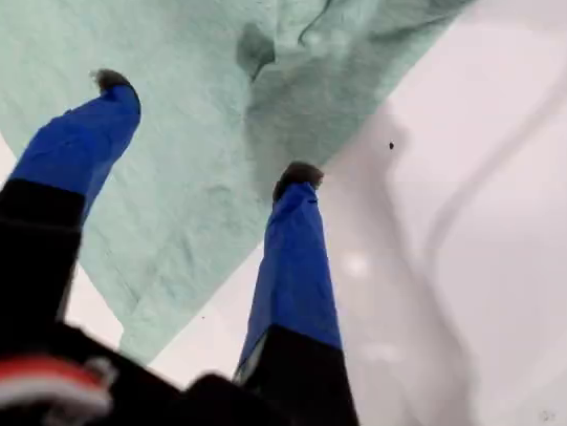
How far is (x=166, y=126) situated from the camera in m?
0.26

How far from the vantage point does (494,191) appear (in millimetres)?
202

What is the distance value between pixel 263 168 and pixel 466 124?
91 mm

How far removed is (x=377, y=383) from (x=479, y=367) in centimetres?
5.0

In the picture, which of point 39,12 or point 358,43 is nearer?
point 358,43

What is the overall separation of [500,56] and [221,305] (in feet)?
0.60

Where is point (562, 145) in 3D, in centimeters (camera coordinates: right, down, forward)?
(10.0, -2.4, 18.8)

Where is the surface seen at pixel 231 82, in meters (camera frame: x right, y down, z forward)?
(-0.024, -0.060, 0.236)

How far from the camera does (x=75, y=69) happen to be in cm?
28.3

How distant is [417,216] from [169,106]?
13.3 cm

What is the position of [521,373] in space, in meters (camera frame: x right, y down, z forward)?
(0.102, 0.069, 0.224)

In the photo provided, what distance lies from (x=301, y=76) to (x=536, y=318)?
0.456 ft

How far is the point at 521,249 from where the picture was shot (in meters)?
0.20

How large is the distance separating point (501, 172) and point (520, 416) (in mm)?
113

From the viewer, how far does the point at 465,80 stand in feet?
0.63

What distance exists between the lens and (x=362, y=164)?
0.714 feet

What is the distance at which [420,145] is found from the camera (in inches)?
8.11

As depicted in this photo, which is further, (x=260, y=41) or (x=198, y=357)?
(x=198, y=357)

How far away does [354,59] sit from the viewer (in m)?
0.20

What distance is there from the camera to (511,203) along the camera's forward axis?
20.1 cm

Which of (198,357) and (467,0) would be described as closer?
(467,0)
